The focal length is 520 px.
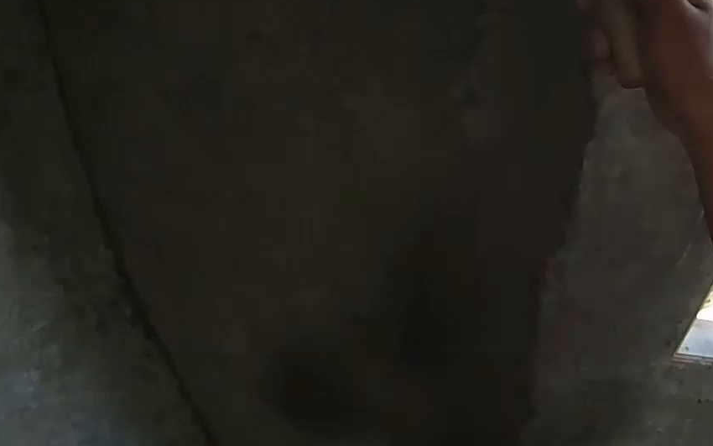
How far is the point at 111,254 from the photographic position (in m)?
0.89

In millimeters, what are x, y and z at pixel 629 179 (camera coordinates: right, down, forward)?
(311, -53, 534)

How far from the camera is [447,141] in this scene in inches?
22.98

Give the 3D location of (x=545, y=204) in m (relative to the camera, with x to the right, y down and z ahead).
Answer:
(0.224, -0.024, 0.588)

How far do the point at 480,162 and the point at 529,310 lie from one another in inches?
9.67

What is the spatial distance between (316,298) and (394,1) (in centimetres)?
47.4

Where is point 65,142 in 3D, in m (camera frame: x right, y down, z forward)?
(-0.468, -0.132, 0.727)

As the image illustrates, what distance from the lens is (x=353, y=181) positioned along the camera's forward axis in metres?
0.66

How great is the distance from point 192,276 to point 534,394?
2.040 ft

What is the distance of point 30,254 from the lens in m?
0.69

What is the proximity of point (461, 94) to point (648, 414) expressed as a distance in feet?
2.17

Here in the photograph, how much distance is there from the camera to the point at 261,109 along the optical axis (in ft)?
2.08

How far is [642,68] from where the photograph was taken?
28.5 centimetres

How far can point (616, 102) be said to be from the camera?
1.601 feet

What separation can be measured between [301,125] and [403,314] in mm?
325

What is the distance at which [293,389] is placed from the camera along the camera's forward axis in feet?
3.24

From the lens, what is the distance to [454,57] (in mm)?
515
